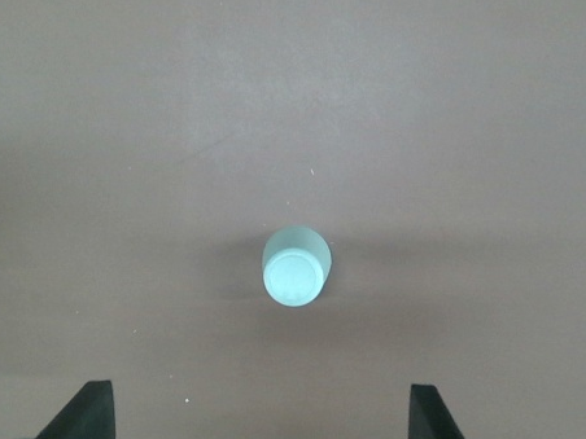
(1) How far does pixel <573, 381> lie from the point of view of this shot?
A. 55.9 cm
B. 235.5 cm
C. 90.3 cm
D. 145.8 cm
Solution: A
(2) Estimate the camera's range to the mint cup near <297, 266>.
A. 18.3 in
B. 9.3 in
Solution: A
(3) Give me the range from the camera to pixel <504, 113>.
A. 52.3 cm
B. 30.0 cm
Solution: A
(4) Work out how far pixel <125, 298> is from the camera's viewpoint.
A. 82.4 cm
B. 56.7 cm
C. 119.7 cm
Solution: B
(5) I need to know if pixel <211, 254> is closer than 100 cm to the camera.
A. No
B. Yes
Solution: B
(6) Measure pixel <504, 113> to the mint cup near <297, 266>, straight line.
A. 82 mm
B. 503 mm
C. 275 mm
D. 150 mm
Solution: C
